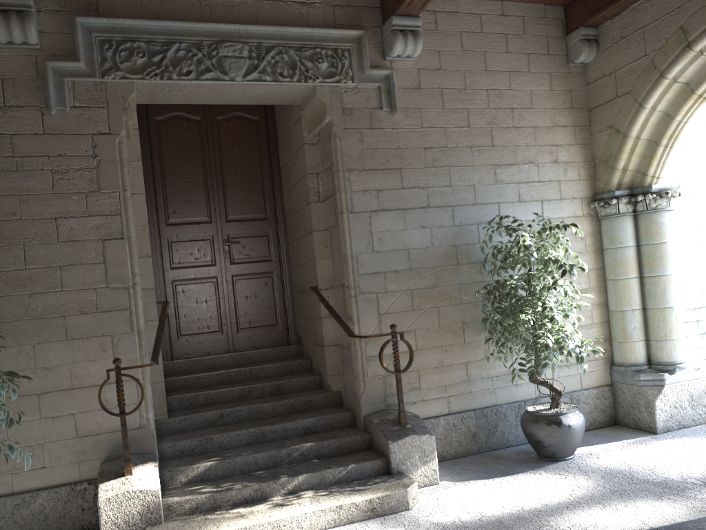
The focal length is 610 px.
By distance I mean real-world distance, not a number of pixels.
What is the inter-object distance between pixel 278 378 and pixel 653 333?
275 cm

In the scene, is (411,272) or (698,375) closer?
(411,272)

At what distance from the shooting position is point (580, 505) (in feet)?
10.3

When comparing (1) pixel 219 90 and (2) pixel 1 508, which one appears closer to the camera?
(2) pixel 1 508

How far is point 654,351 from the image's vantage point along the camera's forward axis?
174 inches

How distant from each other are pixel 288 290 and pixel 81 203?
192cm

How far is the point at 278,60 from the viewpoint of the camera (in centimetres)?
382

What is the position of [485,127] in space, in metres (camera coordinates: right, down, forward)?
(0.94, -1.17, 4.31)

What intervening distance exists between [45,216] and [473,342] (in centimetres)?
278

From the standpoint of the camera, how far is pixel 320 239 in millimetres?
4301

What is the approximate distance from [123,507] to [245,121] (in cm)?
312

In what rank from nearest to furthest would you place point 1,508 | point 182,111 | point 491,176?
point 1,508, point 491,176, point 182,111

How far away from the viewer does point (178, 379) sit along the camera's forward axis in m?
4.43

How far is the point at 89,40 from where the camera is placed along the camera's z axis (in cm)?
346

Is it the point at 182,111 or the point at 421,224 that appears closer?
the point at 421,224

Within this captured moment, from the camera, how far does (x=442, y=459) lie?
412 cm

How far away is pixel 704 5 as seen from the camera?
363cm

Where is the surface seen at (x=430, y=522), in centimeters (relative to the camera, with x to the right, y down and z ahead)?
(40, 116, 311)

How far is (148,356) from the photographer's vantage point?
3905mm

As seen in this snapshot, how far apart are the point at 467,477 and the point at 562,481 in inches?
22.0

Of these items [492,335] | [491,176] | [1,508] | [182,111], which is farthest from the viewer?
[182,111]

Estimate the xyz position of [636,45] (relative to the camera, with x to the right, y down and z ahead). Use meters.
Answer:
(1.92, -1.68, 4.13)

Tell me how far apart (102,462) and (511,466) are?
2.46 m
